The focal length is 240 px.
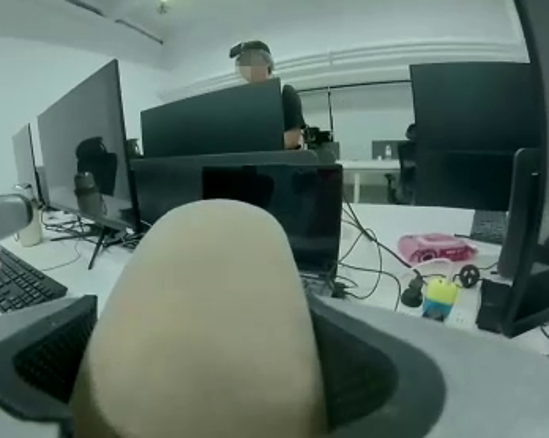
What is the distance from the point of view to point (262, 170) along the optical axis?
493mm

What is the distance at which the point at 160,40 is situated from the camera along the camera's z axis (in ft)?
10.59

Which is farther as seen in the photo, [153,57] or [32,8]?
[153,57]

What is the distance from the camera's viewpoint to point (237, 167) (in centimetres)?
51.2

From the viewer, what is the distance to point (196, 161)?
1.871 feet

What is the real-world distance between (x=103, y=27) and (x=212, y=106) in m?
3.57

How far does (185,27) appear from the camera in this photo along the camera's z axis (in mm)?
3048

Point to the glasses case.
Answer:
(201, 367)

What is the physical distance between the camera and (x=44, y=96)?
5.313ft

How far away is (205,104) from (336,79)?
9.317 feet

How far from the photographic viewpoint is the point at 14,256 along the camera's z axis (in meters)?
0.38

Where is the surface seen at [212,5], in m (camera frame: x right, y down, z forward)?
(-0.721, -3.284, 2.721)

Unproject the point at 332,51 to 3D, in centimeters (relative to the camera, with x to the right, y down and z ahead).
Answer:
(79.7, -190.8, 248.3)

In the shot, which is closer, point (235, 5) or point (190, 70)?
point (235, 5)

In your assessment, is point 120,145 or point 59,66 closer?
point 120,145

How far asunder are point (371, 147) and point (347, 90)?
832 mm

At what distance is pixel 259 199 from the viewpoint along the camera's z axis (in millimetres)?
512

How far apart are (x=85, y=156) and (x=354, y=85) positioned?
3404mm
